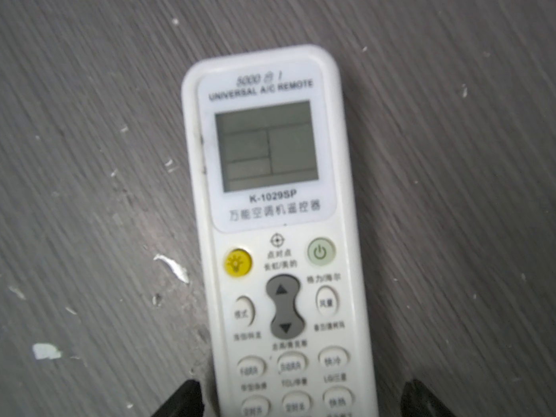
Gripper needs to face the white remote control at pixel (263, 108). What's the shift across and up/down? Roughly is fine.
0 inches left and 3 inches up

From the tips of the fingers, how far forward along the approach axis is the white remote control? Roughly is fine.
1 inch

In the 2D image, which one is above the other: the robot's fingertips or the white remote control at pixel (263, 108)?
the white remote control at pixel (263, 108)

